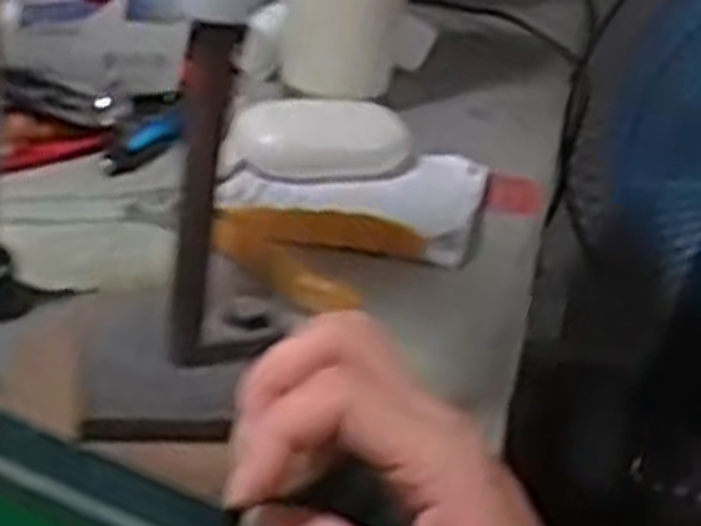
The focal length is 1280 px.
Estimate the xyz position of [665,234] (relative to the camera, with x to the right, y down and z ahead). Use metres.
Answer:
(0.221, -0.020, 0.917)

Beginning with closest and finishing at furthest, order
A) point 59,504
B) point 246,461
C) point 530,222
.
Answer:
point 246,461 < point 59,504 < point 530,222

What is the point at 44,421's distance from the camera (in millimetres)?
416

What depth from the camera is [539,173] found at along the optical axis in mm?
863

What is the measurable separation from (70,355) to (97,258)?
0.515 ft

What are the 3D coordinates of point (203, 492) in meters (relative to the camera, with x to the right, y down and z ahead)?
(-0.047, 0.073, 0.401)

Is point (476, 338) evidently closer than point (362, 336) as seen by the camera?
No

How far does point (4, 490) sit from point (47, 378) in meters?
0.041

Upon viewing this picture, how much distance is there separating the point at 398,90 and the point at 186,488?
1.646ft

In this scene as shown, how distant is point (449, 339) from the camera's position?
0.596 meters

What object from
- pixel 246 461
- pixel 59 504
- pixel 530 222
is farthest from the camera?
pixel 530 222

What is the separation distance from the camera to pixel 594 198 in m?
0.887

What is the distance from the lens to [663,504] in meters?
0.970

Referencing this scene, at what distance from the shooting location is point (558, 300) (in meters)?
1.310

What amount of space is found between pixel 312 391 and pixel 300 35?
1.591ft

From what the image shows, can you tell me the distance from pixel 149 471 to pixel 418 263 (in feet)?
0.825

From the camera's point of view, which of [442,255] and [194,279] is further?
[442,255]

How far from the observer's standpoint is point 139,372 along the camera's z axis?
43.8 cm

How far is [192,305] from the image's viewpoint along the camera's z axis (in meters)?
0.449

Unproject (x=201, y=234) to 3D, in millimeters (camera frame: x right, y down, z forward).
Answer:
(-50, -10, 432)

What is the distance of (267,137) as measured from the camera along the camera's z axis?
2.224 ft

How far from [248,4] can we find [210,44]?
41.4 cm

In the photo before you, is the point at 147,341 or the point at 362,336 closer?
the point at 362,336
